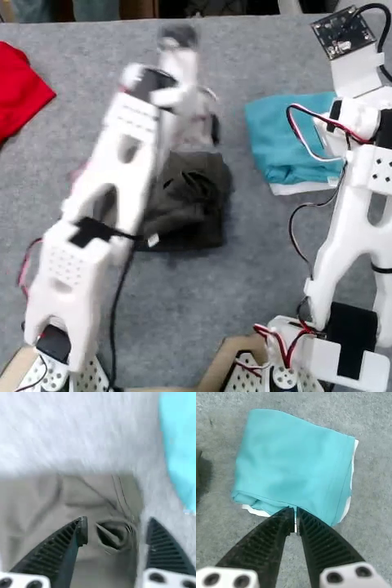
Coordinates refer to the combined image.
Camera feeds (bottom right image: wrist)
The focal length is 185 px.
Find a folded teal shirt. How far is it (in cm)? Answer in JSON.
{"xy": [291, 461], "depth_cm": 25.7}
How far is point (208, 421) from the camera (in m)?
0.263
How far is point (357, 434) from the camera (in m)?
0.339
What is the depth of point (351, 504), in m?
0.325
